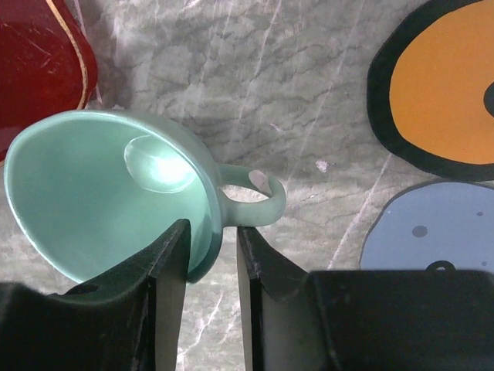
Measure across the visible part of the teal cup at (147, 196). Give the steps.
Physical size ≈ 11.7 cm
Endpoints: (7, 196), (285, 196)
Apparent size = 285 - 7 = 278 px
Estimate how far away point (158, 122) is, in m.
0.126
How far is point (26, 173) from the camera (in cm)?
13.9
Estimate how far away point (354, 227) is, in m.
0.178
